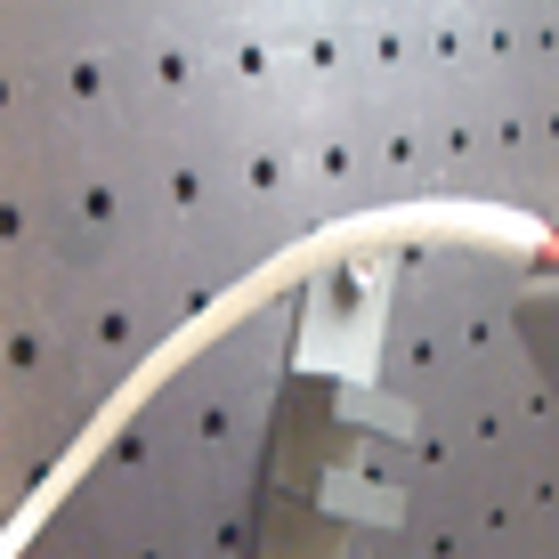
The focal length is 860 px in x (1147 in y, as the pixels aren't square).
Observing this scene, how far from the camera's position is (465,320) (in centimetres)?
28.0

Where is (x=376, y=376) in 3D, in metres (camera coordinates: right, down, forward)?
(0.030, 0.023, 0.263)

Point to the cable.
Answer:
(247,295)

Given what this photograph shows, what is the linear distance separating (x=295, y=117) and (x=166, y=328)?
0.201 ft

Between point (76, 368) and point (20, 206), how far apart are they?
0.114 ft

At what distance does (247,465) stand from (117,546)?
0.042 metres

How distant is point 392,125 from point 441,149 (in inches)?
0.80

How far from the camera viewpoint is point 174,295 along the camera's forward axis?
23.1 cm

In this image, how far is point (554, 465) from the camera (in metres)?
0.300

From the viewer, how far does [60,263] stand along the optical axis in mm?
216

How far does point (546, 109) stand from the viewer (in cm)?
30.1

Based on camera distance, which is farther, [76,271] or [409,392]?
[409,392]

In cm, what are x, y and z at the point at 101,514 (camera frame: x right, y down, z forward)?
(-4.8, 4.6, 22.0)

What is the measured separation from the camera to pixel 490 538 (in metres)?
0.285

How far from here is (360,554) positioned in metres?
0.258

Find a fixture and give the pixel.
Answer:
(344, 449)

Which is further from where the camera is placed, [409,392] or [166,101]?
[409,392]

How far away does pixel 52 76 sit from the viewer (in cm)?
21.5
